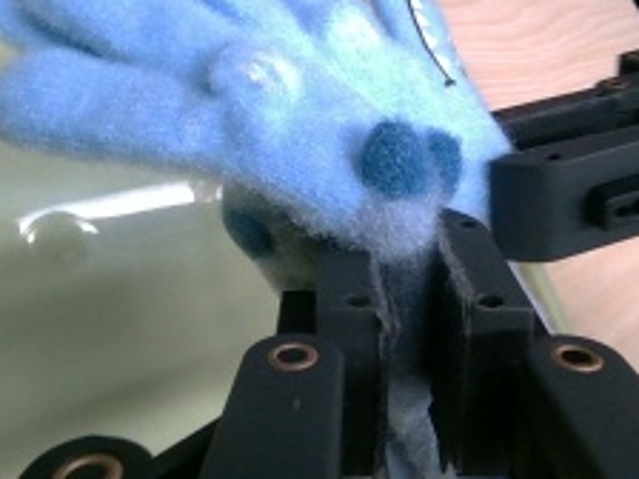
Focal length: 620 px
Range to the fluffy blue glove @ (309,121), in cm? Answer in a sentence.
It's 8.9 cm away.
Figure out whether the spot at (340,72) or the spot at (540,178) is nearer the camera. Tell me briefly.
Going with the spot at (340,72).
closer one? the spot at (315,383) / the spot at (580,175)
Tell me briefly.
The spot at (315,383).
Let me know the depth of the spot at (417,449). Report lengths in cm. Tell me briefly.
Close to 9.1 cm.
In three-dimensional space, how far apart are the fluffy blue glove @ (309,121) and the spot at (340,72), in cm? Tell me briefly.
Just about 1.6 cm.
